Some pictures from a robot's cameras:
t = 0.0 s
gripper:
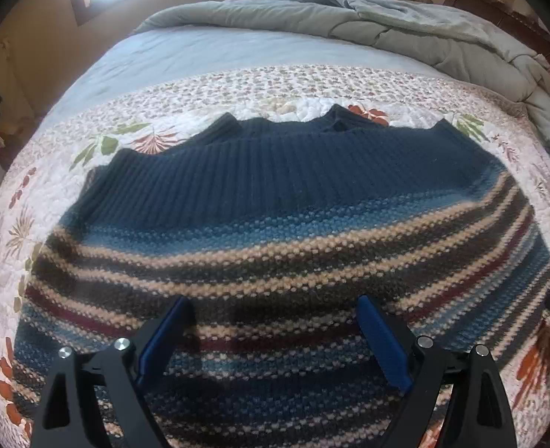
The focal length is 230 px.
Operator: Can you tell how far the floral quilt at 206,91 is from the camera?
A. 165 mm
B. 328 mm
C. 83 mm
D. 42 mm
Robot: B
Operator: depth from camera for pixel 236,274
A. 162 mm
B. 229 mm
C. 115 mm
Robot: C
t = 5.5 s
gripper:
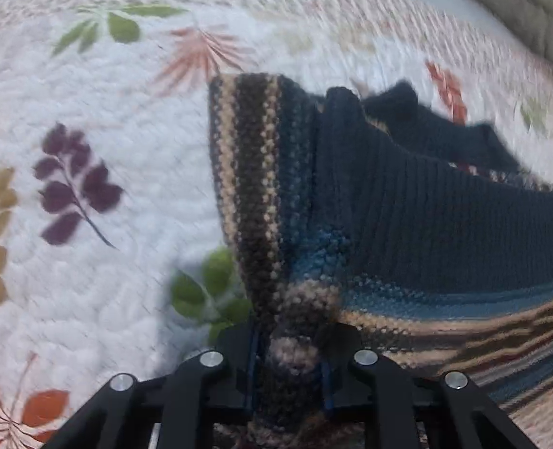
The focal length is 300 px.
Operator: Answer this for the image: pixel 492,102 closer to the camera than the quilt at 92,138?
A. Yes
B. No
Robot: B
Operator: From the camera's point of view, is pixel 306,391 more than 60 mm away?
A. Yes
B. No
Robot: A
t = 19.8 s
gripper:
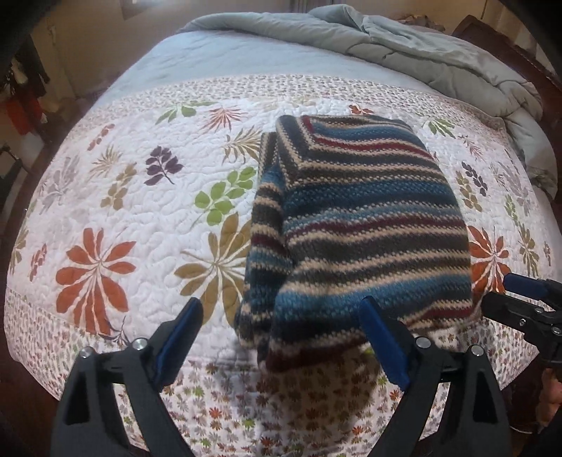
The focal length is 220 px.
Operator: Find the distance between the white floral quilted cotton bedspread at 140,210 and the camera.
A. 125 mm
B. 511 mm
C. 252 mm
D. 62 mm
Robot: C
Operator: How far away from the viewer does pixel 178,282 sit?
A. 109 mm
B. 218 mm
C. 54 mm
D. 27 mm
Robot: B
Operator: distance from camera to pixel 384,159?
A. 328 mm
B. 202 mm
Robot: B
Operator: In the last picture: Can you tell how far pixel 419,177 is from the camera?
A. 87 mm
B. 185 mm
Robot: B
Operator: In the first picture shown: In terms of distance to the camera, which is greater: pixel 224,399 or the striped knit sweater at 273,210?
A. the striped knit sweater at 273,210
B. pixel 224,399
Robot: A
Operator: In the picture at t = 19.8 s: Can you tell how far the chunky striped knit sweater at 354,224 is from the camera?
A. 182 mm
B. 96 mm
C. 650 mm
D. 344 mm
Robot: A
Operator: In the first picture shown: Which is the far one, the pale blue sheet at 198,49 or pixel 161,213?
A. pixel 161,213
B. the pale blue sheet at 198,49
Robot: B
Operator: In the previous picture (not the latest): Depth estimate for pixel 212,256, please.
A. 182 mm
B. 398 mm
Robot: A
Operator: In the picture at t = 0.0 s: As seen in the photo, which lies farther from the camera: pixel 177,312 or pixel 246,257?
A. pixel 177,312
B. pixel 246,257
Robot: B
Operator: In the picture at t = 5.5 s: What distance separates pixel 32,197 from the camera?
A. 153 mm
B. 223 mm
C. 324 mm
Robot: A
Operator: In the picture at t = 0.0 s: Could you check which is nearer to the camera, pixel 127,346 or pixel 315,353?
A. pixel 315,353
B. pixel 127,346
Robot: B
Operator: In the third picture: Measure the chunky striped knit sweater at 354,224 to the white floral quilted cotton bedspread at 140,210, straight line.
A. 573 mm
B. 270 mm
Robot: B
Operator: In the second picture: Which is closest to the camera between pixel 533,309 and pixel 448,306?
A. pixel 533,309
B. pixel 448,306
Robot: B
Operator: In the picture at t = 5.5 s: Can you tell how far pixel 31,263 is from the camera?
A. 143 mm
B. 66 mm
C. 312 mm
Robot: A
